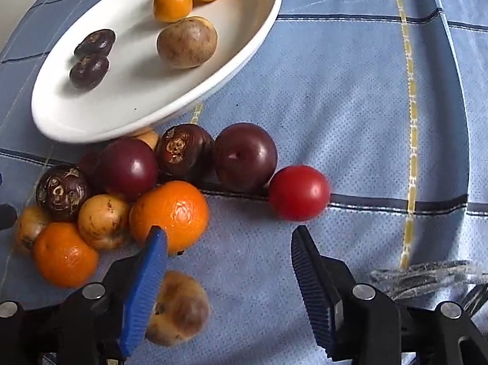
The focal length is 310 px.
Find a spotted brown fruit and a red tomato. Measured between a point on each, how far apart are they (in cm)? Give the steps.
Spotted brown fruit: at (176, 306), depth: about 14.2 cm
Red tomato: at (298, 191), depth: about 15.4 cm
Gap in the image plane: about 8.6 cm
Depth gap = 15.4 - 14.2 = 1.2 cm
Distance = sqrt(gap in the image plane^2 + depth gap^2) = sqrt(8.6^2 + 1.2^2) = 8.7 cm
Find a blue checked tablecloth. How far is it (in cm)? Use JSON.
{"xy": [428, 64], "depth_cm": 18.8}
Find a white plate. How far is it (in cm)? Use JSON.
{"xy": [69, 119], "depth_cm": 24.0}
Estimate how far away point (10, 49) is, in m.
0.451
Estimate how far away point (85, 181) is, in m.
0.193
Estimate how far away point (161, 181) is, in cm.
19.6
